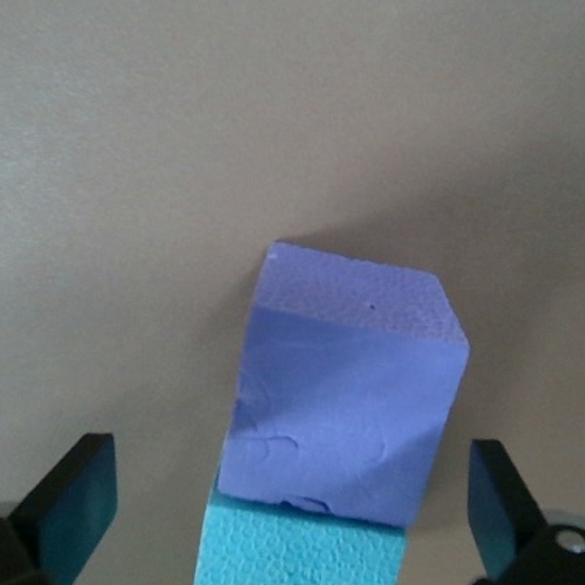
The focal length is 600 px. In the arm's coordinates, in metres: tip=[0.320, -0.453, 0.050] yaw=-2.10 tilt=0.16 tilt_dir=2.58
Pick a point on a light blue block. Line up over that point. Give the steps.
Light blue block: pixel (266, 554)
Spot straight below the gripper: (293, 469)
Offset right in the image ~ -0.009 m
Offset up in the image ~ -0.027 m
Image right, in the arm's axes = (cos(yaw), sin(yaw)) = (cos(-2.10), sin(-2.10)) = (-0.505, -0.863)
Image up, in the arm's axes = (-sin(yaw), cos(yaw)) = (0.863, -0.505)
Move = offset right * image right + offset up * image up = -0.009 * (-0.505, -0.863) + (-0.027) * (0.863, -0.505) = (-0.019, 0.021) m
New position = tip + move = (0.320, -0.453) + (-0.019, 0.021) = (0.301, -0.432) m
Length of the move = sqrt((-0.019)**2 + 0.021**2) = 0.028 m
Lined up to begin with (within 0.02 m)? 0.028 >= 0.02, so no
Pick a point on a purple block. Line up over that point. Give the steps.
Purple block: pixel (354, 348)
Spot straight below the gripper: (293, 469)
Offset right in the image ~ 0.017 m
Offset up in the image ~ 0.037 m
Image right, in the arm's axes = (cos(yaw), sin(yaw)) = (cos(-2.10), sin(-2.10)) = (-0.505, -0.863)
Image up, in the arm's axes = (-sin(yaw), cos(yaw)) = (0.863, -0.505)
Move = offset right * image right + offset up * image up = 0.017 * (-0.505, -0.863) + 0.037 * (0.863, -0.505) = (0.023, -0.033) m
New position = tip + move = (0.320, -0.453) + (0.023, -0.033) = (0.343, -0.486) m
Length of the move = sqrt(0.023**2 + (-0.033)**2) = 0.040 m
Lined up to begin with (within 0.02 m)? 0.040 >= 0.02, so no
